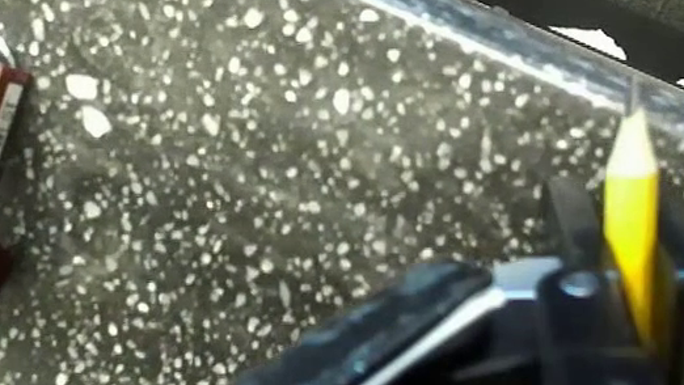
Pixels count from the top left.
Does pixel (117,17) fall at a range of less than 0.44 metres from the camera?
Yes
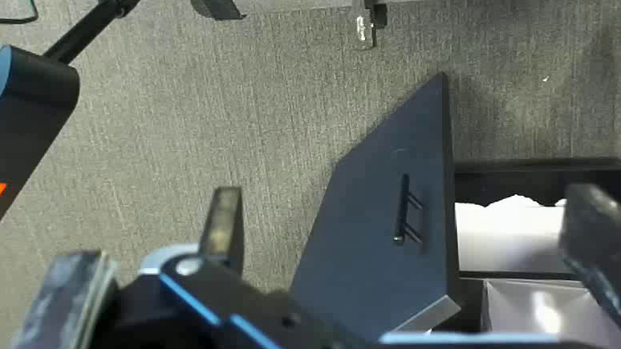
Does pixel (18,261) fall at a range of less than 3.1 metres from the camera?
Yes
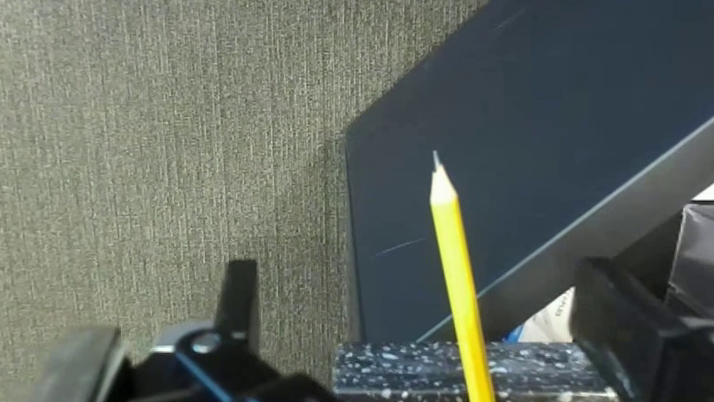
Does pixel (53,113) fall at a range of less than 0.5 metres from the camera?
No
